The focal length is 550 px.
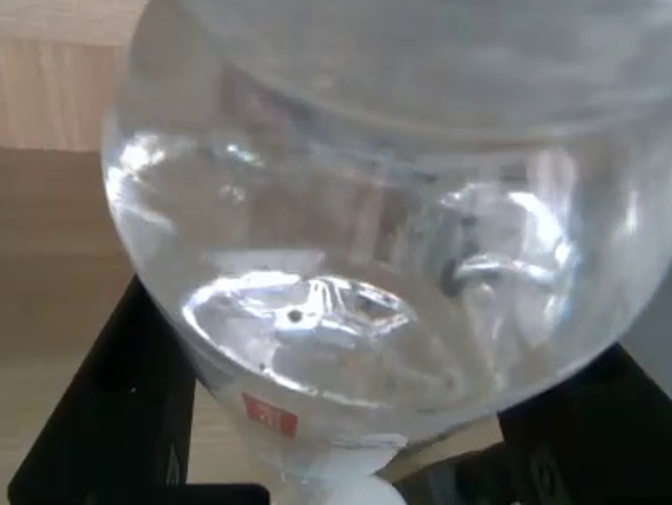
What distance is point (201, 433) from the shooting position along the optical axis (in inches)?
15.70

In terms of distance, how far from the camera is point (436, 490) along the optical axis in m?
0.334

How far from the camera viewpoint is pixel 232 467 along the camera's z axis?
392mm

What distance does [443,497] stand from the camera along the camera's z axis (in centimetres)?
33.1
